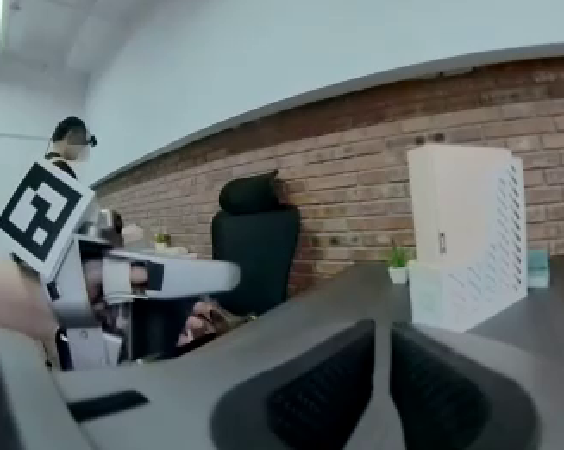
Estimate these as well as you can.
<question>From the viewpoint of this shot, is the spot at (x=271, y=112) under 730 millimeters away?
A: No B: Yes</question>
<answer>A: No</answer>
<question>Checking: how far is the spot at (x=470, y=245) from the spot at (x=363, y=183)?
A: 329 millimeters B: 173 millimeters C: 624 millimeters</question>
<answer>C: 624 millimeters</answer>
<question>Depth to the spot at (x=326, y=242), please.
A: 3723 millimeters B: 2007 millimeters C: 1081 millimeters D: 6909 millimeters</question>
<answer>C: 1081 millimeters</answer>
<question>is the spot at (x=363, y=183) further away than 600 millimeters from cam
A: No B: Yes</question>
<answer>B: Yes</answer>
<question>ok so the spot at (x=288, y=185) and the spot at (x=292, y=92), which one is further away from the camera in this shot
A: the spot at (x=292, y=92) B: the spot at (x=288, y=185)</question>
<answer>B: the spot at (x=288, y=185)</answer>
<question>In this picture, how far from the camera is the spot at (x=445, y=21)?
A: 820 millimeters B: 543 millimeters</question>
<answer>B: 543 millimeters</answer>
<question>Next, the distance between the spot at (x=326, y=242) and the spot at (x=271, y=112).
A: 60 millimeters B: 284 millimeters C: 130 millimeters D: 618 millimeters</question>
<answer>D: 618 millimeters</answer>
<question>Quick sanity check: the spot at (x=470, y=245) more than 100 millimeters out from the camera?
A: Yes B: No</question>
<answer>A: Yes</answer>
